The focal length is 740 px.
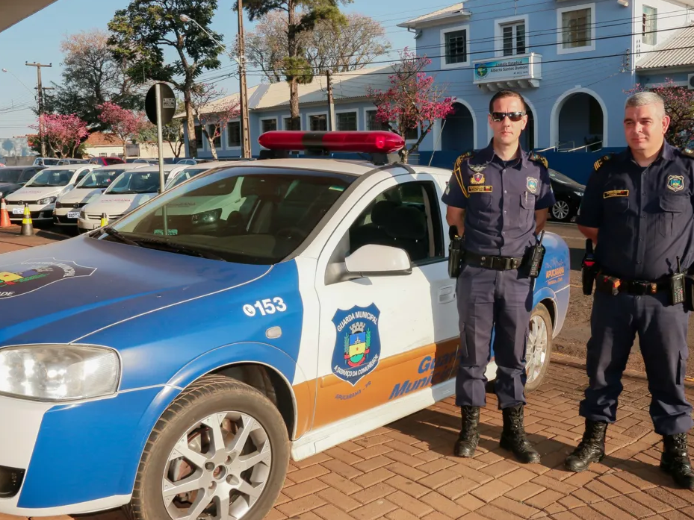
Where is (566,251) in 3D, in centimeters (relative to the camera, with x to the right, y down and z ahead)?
(160, -7, 541)

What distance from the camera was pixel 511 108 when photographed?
3986 mm

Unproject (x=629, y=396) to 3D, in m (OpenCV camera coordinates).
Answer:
(2.00, 0.97, 5.28)

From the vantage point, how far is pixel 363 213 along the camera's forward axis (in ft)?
12.7

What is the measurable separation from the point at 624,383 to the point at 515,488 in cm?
222

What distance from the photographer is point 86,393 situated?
2.69 m

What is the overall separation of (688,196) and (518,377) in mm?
1303

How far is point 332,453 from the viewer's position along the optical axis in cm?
419

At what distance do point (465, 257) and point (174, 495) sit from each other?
2.01m

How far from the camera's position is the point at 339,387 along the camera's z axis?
3573mm

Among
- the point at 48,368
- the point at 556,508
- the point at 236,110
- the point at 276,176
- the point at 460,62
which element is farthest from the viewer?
the point at 236,110

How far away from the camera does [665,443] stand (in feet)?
13.0

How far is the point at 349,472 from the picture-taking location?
3933mm

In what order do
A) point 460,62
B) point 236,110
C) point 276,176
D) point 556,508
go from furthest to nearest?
1. point 236,110
2. point 460,62
3. point 276,176
4. point 556,508

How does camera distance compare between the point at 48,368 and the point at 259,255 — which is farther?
the point at 259,255

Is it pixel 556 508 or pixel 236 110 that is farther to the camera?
pixel 236 110

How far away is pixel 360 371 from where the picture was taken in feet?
12.1

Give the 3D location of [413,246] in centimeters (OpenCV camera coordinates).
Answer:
(38, -8, 428)

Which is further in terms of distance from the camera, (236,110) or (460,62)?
(236,110)

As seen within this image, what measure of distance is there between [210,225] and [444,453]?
1.85 m

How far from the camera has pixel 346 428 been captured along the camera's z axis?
3.69 metres

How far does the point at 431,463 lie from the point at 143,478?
1.80m

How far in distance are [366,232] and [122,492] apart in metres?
1.83
